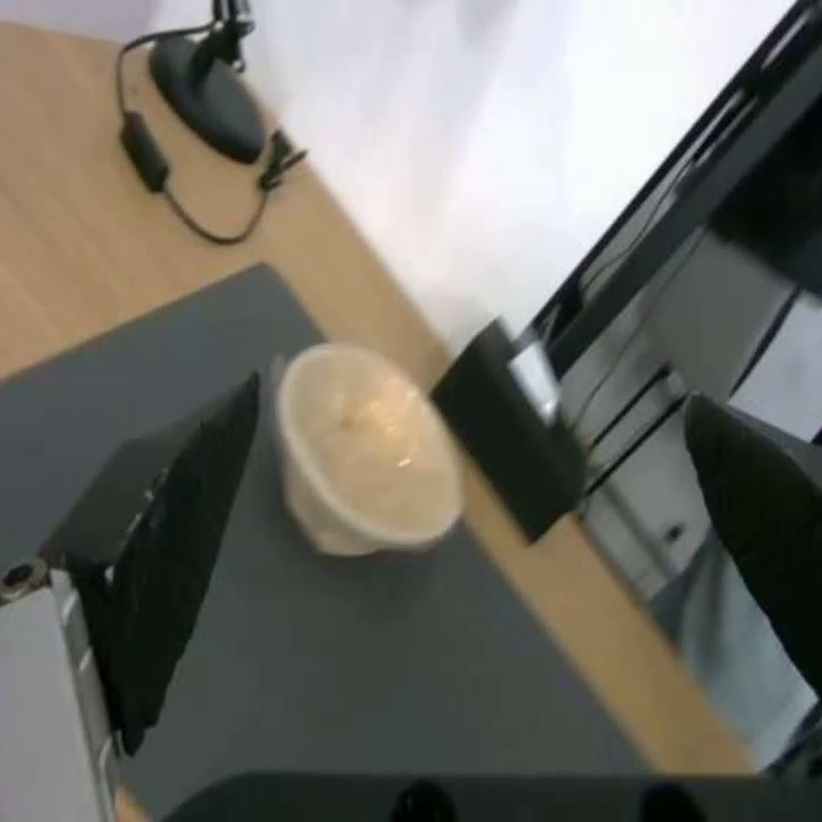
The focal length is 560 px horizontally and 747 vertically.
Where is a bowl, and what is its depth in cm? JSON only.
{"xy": [370, 446], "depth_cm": 51.2}
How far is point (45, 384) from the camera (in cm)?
34.8
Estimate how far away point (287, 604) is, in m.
0.394
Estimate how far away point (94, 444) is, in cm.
35.0
